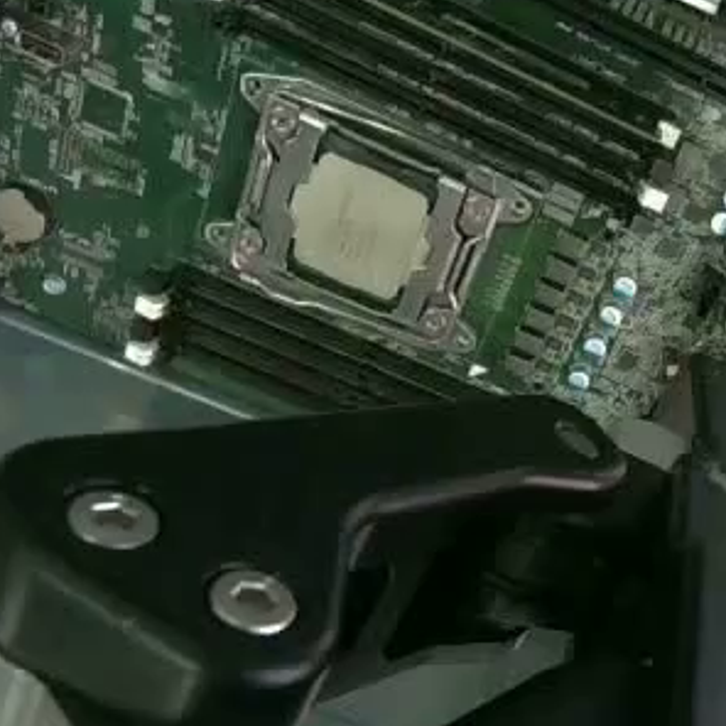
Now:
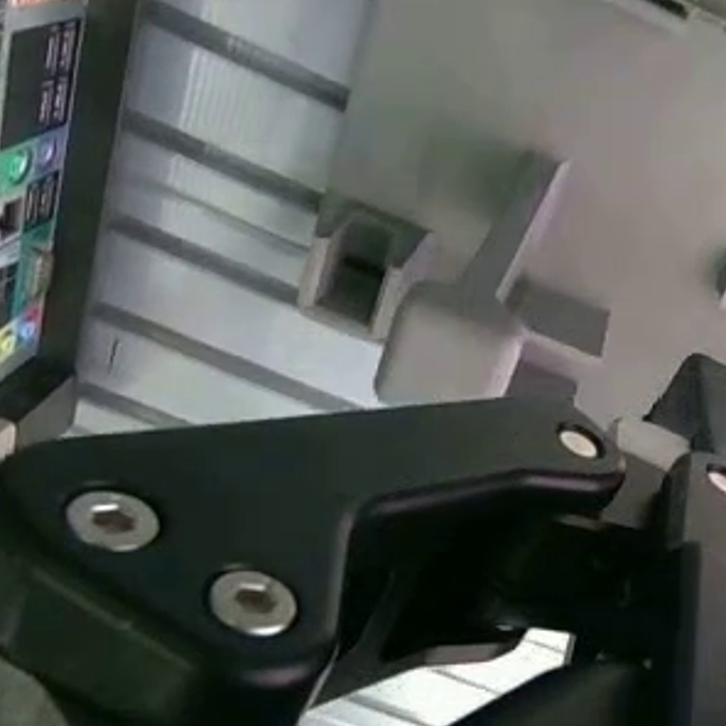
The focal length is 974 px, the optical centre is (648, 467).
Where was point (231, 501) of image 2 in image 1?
on the gripper
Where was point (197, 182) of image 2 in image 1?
out of view
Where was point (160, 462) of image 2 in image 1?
on the gripper
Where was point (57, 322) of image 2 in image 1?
out of view
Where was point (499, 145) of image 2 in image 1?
out of view
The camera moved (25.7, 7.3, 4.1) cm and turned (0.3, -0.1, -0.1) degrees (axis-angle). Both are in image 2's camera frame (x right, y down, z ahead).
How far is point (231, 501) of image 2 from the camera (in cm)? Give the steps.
Same point in image 1: it moves with the camera, so can't triangulate
Depth by eye ≈ 8.0 cm
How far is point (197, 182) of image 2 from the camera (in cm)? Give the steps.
Same point in image 1: out of view, so can't triangulate
Depth by eye ≈ 34.9 cm
